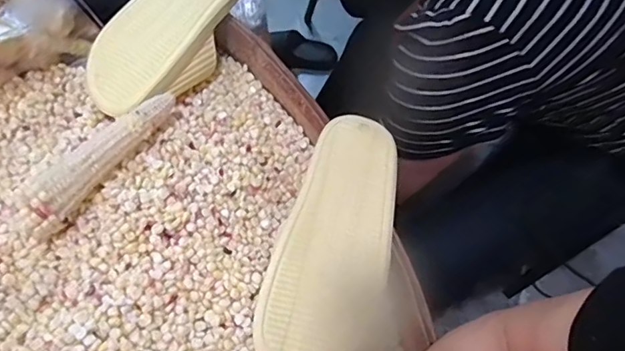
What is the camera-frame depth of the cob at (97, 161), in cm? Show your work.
Edge pixels: (168, 93), (25, 235)
True size across the line of sight ≈ 18.8 cm
Size in the image = √((168 - 25)² + (235 - 93)²) = 202 px
Focal length ≈ 460 px
Depth = focal length · true size / size in the image = 460 · 18.8 / 202 = 42.8 cm
